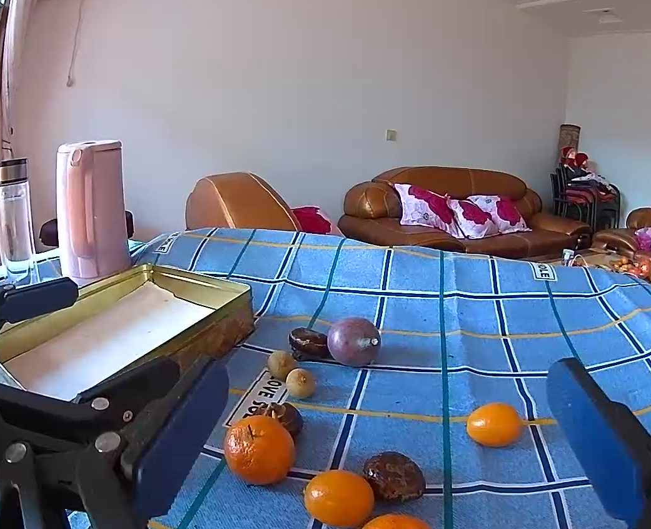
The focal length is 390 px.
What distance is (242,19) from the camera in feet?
7.469

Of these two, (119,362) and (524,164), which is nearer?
(119,362)

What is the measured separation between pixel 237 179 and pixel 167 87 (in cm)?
122.0

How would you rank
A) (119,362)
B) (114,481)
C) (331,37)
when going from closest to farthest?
(114,481) → (119,362) → (331,37)

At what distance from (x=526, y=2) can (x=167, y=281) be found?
14.278 ft

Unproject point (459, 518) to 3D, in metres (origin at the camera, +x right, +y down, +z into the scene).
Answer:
(0.076, 0.159, 0.190)

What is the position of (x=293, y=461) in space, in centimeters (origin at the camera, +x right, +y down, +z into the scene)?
(-2.5, 13.1, 23.3)

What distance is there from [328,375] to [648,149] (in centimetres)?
432.8

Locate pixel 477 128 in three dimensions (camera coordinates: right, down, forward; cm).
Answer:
(142.2, -130.5, 329.5)

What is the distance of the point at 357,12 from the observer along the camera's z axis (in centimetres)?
256.9

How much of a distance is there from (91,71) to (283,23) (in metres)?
1.418

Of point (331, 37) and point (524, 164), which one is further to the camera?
point (524, 164)

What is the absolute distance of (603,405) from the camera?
0.073 m

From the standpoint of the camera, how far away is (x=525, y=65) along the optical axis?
3327 mm

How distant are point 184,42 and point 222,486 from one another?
271.6 centimetres

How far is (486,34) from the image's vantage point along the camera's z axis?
3051 millimetres

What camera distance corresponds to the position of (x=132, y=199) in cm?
238.1

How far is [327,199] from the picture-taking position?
2.941m

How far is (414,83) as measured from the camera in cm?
294.1

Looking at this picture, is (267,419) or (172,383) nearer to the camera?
(172,383)

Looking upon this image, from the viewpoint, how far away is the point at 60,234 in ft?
1.769

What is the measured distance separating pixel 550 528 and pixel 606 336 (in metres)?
0.285

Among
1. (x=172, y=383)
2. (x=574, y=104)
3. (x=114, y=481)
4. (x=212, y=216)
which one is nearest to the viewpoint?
(x=114, y=481)
